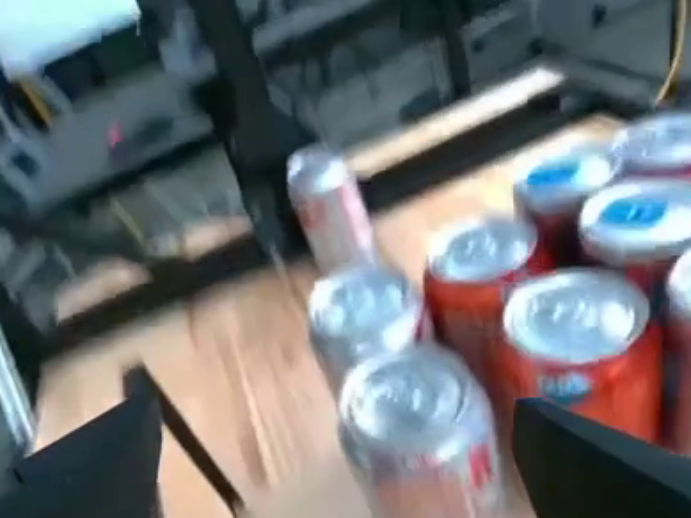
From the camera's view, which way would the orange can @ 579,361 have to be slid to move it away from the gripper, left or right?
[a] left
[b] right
[b] right
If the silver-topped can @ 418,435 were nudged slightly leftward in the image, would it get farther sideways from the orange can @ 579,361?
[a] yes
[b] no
[a] yes
